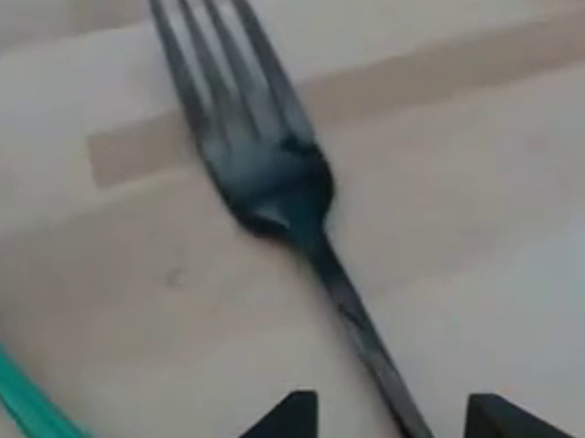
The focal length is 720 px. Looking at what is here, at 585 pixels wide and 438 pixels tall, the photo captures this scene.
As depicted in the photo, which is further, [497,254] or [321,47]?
[321,47]

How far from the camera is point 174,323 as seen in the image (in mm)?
154

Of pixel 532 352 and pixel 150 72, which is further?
pixel 150 72

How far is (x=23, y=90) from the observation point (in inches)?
7.09

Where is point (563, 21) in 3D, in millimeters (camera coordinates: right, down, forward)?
(73, -53, 199)

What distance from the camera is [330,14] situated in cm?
19.6

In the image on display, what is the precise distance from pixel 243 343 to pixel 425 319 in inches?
1.59

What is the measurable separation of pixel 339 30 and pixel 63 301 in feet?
0.324

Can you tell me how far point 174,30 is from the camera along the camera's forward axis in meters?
0.191

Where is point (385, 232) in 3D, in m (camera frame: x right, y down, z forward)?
(0.022, 0.003, 0.167)

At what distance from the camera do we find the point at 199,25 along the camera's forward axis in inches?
7.56

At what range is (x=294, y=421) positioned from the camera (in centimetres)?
8.5

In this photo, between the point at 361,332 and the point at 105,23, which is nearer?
the point at 361,332

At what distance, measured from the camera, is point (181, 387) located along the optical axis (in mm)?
147

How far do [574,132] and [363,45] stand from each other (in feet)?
0.190

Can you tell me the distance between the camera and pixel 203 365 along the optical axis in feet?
0.491

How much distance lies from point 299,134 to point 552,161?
0.206 feet

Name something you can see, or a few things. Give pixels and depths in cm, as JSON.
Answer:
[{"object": "black fork", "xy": [265, 152], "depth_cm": 17.1}]
